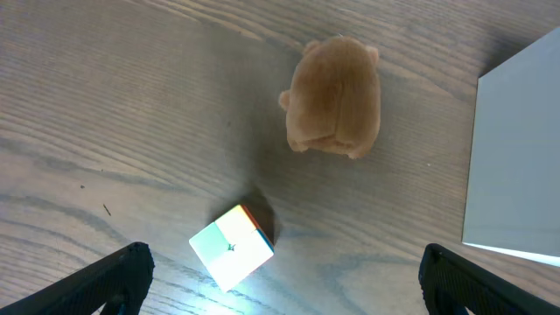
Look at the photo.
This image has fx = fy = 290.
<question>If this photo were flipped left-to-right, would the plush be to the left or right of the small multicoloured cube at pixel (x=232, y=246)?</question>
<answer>left</answer>
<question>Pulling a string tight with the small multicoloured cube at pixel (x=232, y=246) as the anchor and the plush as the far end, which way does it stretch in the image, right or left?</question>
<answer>right</answer>
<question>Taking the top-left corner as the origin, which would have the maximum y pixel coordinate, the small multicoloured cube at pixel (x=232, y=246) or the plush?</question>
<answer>the small multicoloured cube</answer>
